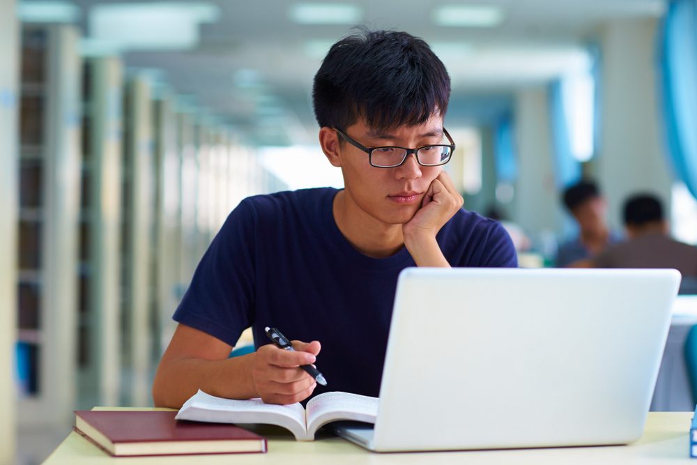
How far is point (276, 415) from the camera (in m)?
1.26
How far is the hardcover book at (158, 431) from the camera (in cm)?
119.4
